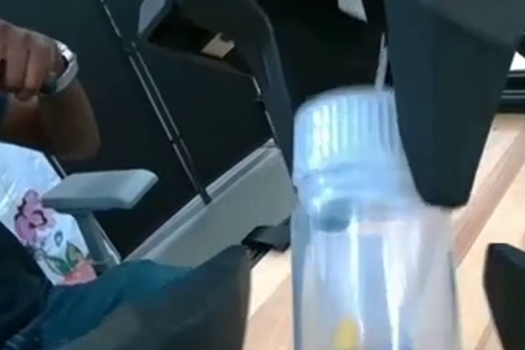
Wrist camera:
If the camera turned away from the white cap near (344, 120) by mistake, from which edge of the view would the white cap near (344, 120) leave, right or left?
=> right
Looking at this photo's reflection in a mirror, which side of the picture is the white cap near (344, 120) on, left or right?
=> left
